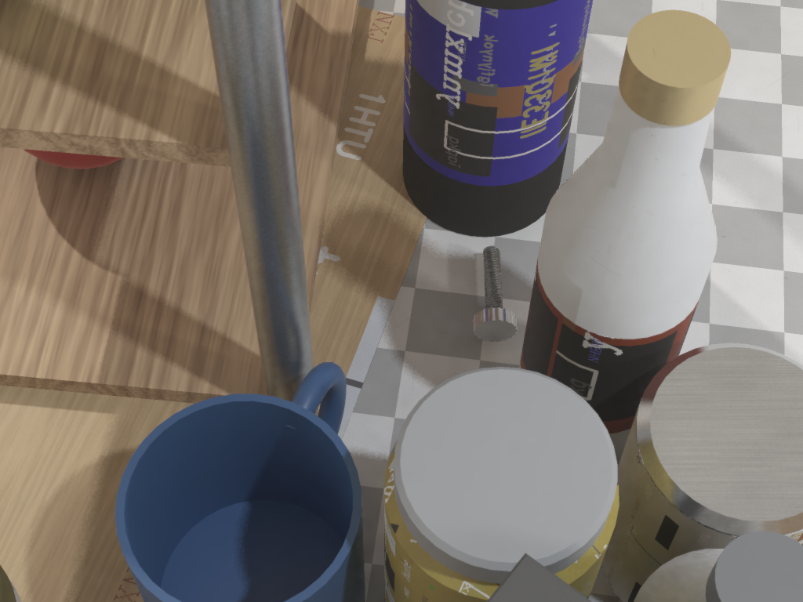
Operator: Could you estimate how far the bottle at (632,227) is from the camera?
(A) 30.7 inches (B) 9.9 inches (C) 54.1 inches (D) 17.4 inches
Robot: D
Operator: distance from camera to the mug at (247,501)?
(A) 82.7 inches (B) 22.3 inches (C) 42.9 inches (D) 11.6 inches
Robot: B
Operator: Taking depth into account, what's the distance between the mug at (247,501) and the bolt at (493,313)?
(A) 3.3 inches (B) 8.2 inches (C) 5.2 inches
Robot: C
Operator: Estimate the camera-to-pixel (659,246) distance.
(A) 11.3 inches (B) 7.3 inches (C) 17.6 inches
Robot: C
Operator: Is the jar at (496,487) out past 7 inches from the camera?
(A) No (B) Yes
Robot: B
